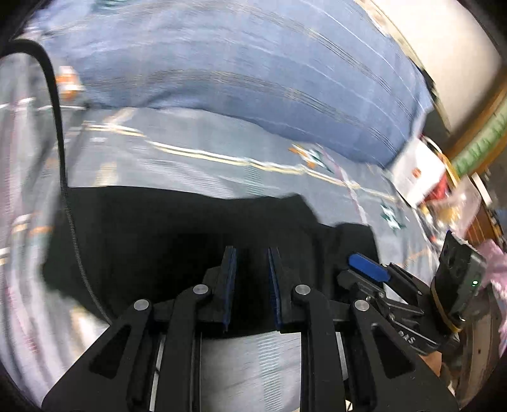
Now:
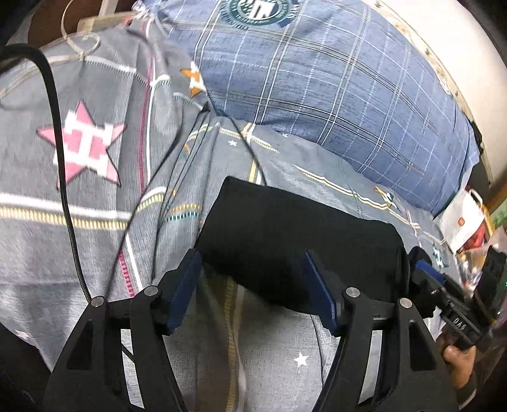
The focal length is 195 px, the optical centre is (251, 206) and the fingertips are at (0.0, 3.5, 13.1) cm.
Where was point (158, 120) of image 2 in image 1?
[20, 146]
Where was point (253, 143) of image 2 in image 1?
[113, 133]
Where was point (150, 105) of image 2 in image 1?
[14, 134]
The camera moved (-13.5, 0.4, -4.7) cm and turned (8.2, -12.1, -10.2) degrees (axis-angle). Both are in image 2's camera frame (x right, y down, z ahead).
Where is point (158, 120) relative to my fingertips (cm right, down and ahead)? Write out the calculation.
Same point in image 1: (20, 146)
Lens distortion: too large to triangulate
Depth ≈ 22.5 cm
Right of the camera ≈ -12.7 cm
Down from the camera ≈ -11.7 cm
Offset = (right, down, depth) - fingertips = (-12.7, -11.7, 22.5) - (0.0, 3.5, 13.1) = (-12.7, -15.2, 9.4) cm
Is that point where the fingertips would close? no
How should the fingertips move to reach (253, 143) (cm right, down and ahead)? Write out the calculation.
Same point in image 1: (113, 133)
Lens distortion: too large to triangulate
Depth ≈ 30.9 cm
Right of the camera ≈ 0.3 cm
Down from the camera ≈ -10.4 cm
Offset = (right, down, depth) - fingertips = (0.3, -10.4, 30.9) - (0.0, 3.5, 13.1) = (0.3, -13.9, 17.8) cm
Is that point where the fingertips would close? no
